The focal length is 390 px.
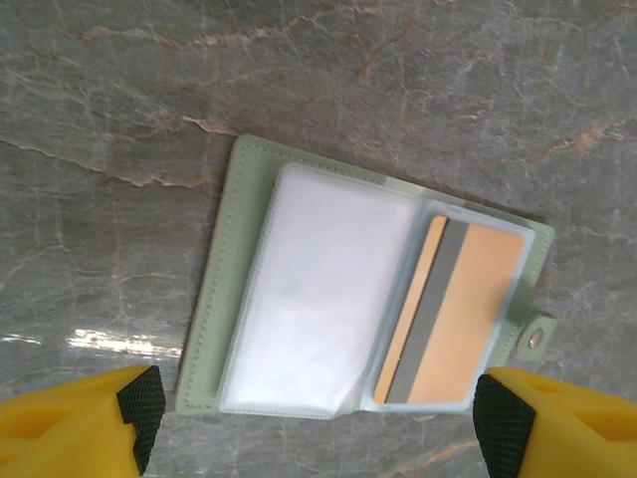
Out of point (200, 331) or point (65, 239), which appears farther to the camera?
point (200, 331)

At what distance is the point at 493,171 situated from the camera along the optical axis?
173 millimetres

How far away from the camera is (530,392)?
0.247 ft

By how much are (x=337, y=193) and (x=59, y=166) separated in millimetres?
91

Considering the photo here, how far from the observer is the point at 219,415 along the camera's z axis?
0.518 ft

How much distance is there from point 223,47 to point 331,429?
0.164 meters

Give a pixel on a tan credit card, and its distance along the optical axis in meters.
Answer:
(453, 314), 0.175 meters

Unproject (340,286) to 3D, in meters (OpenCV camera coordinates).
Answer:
(0.011, 0.018, 0.154)

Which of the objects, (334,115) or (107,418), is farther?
(334,115)

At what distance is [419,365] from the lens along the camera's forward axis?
176mm

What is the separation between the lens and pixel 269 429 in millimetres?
168

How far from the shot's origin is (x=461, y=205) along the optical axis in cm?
17.2

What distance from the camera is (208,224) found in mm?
136

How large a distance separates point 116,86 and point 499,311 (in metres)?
0.182

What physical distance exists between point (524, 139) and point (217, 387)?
0.556 ft

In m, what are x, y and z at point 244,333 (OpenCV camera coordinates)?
(-0.027, 0.036, 0.150)

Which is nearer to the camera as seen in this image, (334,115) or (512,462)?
(512,462)

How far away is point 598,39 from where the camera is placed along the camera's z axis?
17.4cm
